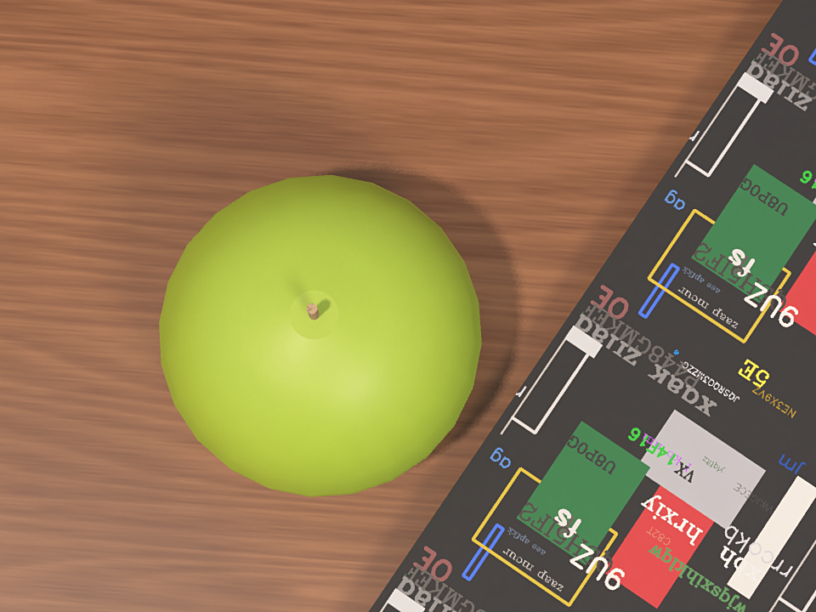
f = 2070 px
Estimate how far the spot at (276, 96) lies from the spot at (274, 218) in the physical scene.
(1) 38 millimetres
(2) 84 millimetres
(3) 56 millimetres
(4) 125 millimetres
2
How far do you reckon the spot at (264, 549) is from the spot at (259, 479)?
(1) 107 millimetres
(2) 72 millimetres
(3) 48 millimetres
3
How much distance separates the camera from the spot at (259, 479)?
(1) 128 millimetres
(2) 258 millimetres
(3) 519 millimetres
(4) 1044 millimetres
3
Depth estimate for the spot at (483, 234), please.
(1) 194 millimetres
(2) 574 millimetres
(3) 988 millimetres
(4) 334 millimetres
2
What's the range from the camera to the spot at (274, 218)?
(1) 1628 millimetres
(2) 2923 millimetres
(3) 505 millimetres
(4) 907 millimetres
3
Give me the depth of the spot at (81, 577).
(1) 278 millimetres
(2) 561 millimetres
(3) 1133 millimetres
2
Has the spot at (327, 321) got more than 220 millimetres of space between it and the camera?
(1) No
(2) Yes
2
